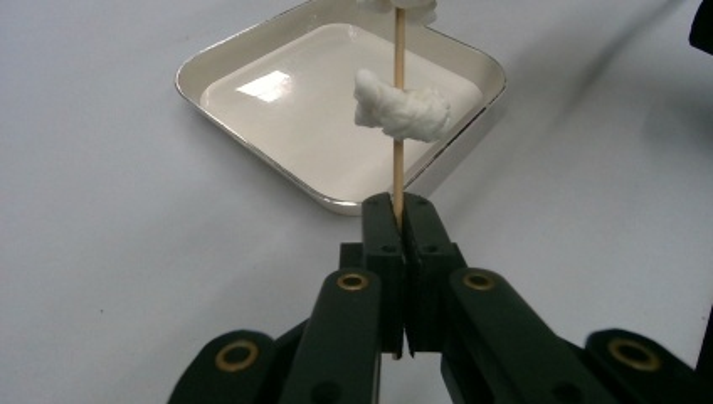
the spot at pixel (633, 258) distance from lens - 0.165 m
the spot at pixel (128, 79) distance from lens - 0.225 m
the spot at pixel (286, 290) distance from lens - 0.149 m
the spot at pixel (41, 180) distance from lens - 0.176 m
the spot at pixel (209, 260) distance from lens - 0.155 m
the spot at pixel (384, 116) distance from lens - 0.088 m
the spot at pixel (79, 49) observed depth - 0.241 m
